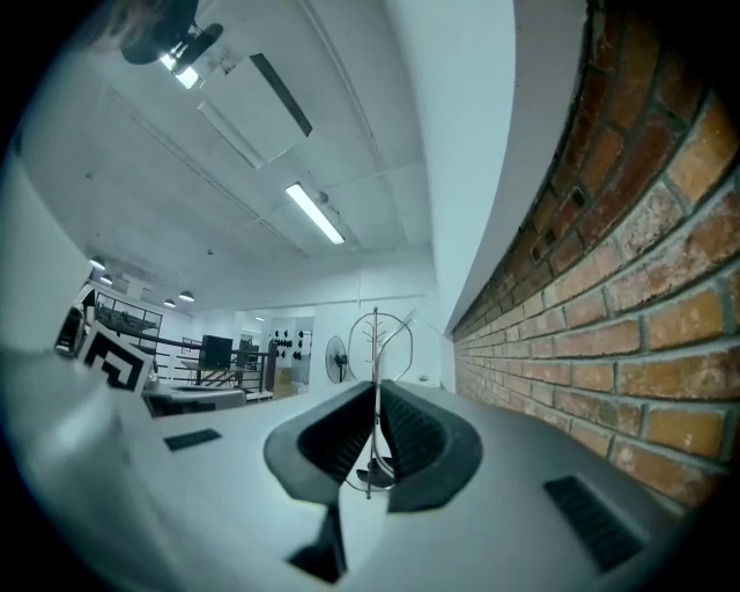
<question>How far does pixel (482, 222) lie from the point of view of this shot? (in centimetres) A rough figure will do. Write numbers in words.</question>
<answer>thirty-seven centimetres</answer>
<question>Of pixel (491, 213) and pixel (272, 335), which has the smaller depth?</question>
<answer>pixel (491, 213)</answer>
<question>what depth is pixel (308, 301) at
(in centimetres) A rough figure will do. Write numbers in words.</question>
<answer>three hundred seventy-six centimetres</answer>
<question>Estimate how far pixel (361, 205) lies from pixel (347, 325) in the physical scene. (in centimetres) A rough figure will do. Write numbers in words.</question>
<answer>two hundred sixteen centimetres</answer>
<question>Estimate the distance that separates pixel (308, 301) and pixel (491, 213). (in centimetres) A rough figure will do. Write numbers in words.</question>
<answer>three hundred eighty-eight centimetres</answer>
<question>Quick one: pixel (276, 274) or pixel (347, 325), which is farther out from the camera?</question>
<answer>pixel (276, 274)</answer>
<question>how far away is pixel (361, 205) from the camera in this shot
(in centimetres) A rough figure will do. Write numbers in words.</question>
<answer>two hundred sixty centimetres</answer>
